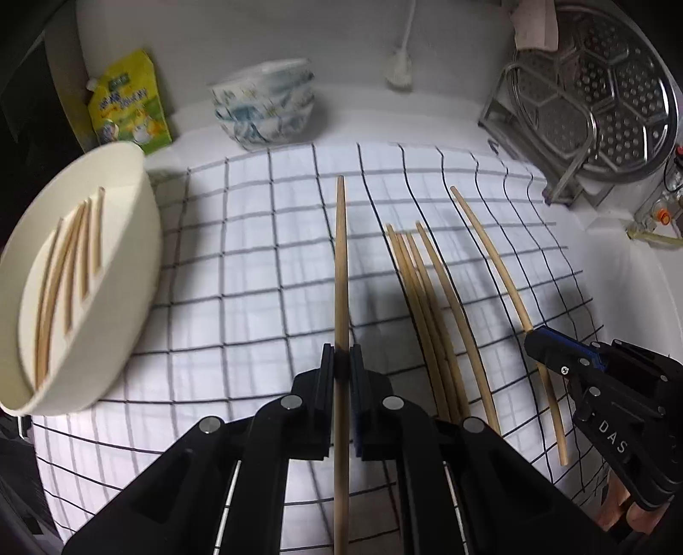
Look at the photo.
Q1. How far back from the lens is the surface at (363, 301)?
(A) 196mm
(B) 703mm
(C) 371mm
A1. A

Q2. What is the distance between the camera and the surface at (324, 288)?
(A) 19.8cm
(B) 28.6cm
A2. A

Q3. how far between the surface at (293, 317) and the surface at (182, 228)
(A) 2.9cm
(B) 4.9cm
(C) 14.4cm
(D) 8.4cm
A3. C

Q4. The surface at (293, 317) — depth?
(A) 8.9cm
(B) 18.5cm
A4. B

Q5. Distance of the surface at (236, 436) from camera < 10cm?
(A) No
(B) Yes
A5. B

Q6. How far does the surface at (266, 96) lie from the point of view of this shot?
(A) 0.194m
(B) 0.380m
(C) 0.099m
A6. A

